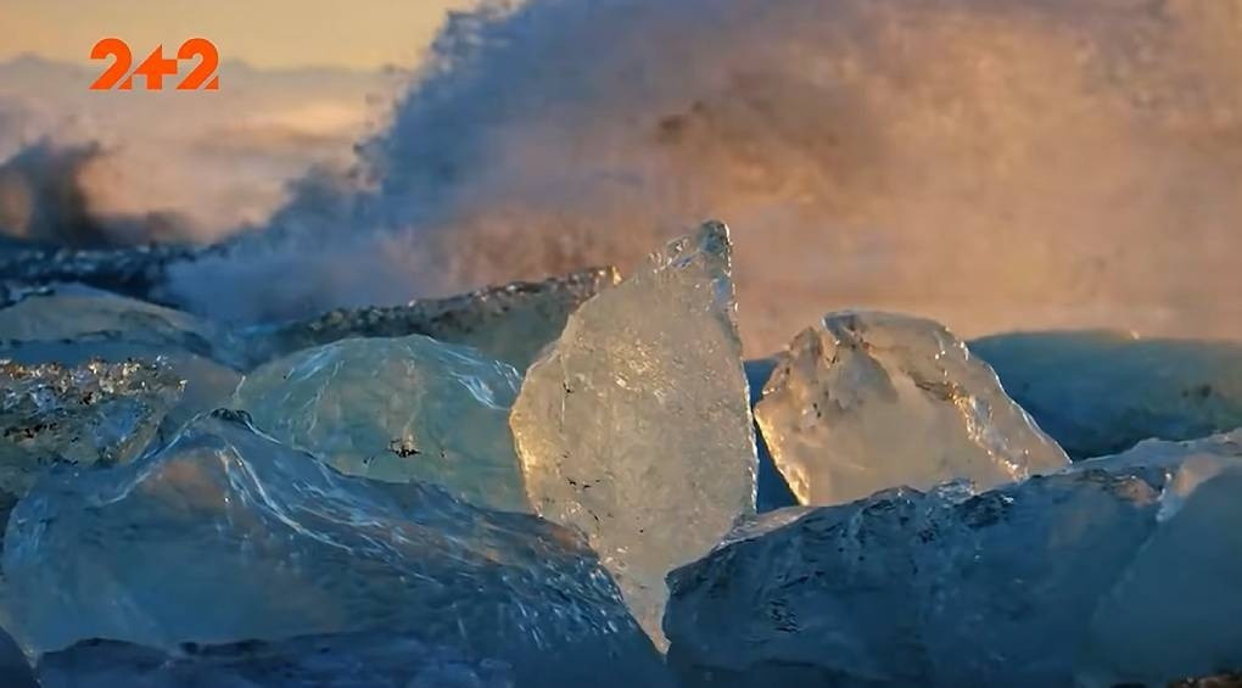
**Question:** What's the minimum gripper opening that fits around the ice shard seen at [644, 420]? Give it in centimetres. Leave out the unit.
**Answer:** 27

